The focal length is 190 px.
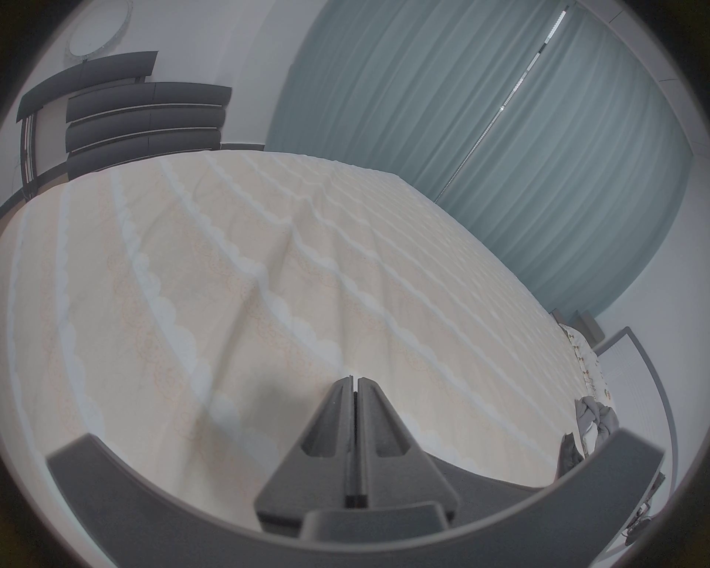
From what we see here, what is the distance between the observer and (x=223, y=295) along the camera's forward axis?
0.127 m

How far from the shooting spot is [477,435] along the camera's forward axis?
0.138 m

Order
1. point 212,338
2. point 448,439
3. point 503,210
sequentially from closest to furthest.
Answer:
point 212,338, point 448,439, point 503,210

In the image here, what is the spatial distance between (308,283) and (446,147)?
1.405 m

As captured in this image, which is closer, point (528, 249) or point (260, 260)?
point (260, 260)

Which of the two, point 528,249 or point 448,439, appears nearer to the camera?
point 448,439

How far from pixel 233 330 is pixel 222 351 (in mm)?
17

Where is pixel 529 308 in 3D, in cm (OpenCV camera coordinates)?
(67.4, 9.5, 57.5)

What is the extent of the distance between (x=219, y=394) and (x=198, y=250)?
0.124m

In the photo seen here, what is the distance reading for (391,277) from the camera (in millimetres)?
246

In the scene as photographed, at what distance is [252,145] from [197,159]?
6.303 ft

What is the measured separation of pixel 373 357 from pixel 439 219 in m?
0.682

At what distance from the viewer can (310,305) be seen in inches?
6.28

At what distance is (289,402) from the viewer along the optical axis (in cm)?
10.3

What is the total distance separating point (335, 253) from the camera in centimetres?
22.4

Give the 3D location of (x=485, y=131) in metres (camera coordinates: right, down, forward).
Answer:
(0.832, -0.964, 0.859)

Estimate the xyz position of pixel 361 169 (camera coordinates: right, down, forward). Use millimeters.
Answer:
(25, -430, 657)

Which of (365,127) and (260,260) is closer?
(260,260)

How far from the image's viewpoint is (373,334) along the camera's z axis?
0.556ft

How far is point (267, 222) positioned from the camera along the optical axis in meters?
0.208

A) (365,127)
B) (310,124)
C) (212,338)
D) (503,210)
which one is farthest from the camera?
(310,124)

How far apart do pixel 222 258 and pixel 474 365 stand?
0.989ft

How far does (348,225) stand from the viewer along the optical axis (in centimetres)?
28.8
